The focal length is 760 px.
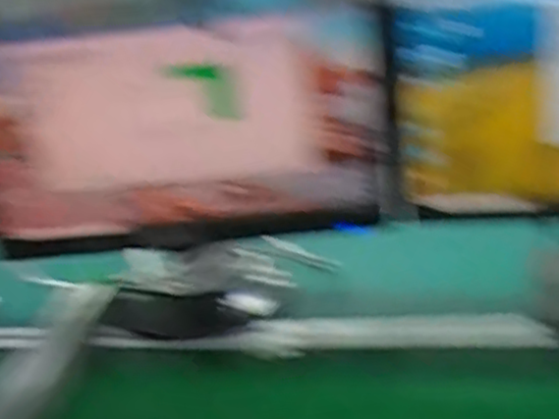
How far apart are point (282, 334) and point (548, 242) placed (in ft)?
0.988

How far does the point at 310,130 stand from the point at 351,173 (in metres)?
0.063

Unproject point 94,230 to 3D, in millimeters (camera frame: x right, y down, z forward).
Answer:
(-204, 23, 831)

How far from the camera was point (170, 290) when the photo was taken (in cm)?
85.4

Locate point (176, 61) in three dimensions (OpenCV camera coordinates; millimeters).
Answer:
(-97, -139, 706)

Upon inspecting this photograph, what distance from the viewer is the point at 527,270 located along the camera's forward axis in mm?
837

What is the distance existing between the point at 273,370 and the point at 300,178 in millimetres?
201

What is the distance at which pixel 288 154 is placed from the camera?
789mm

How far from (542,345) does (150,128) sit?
44.2cm

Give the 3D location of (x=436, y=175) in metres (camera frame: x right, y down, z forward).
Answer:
(0.157, -0.034, 0.764)

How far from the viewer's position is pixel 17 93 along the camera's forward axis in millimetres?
717

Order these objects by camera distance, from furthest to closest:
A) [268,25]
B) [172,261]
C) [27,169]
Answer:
[172,261]
[27,169]
[268,25]

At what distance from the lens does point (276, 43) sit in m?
0.724

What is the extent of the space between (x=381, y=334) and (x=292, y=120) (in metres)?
0.239

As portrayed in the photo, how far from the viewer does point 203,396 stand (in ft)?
2.393

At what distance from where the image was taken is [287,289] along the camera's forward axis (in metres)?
0.904

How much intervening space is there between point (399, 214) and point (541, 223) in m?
0.152

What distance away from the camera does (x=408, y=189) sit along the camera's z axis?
2.565 feet

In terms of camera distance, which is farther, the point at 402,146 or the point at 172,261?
the point at 172,261

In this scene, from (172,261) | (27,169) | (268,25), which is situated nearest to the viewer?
(268,25)

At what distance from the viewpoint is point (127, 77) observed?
71.1 centimetres

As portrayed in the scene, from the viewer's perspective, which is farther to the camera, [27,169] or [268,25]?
[27,169]

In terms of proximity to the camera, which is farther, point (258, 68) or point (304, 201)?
point (304, 201)
